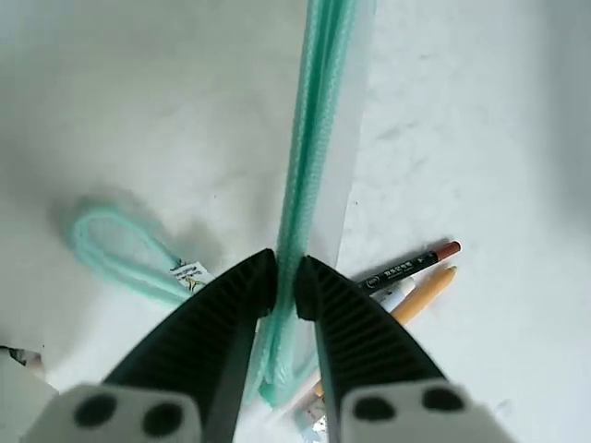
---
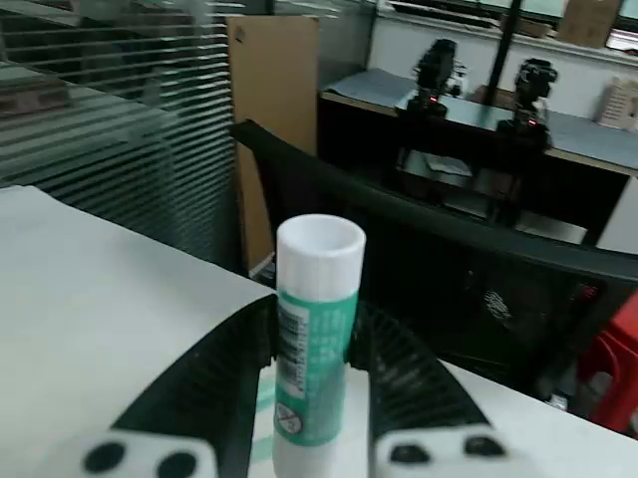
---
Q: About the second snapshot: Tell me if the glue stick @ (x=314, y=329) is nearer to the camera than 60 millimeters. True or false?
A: false
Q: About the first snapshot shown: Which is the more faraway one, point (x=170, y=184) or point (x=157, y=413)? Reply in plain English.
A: Point (x=170, y=184) is deeper.
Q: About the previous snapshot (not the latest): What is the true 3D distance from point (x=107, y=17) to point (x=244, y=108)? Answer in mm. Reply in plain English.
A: About 80 millimeters, straight-line.
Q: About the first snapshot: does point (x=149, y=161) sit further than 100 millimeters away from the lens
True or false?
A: true
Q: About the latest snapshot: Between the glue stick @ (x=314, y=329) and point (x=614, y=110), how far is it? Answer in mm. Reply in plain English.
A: That's roughly 1861 millimeters.
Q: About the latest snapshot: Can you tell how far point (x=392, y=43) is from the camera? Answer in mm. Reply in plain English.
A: 1805 millimeters.
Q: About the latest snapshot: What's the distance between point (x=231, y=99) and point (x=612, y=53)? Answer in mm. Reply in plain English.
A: I'd say 1320 millimeters.
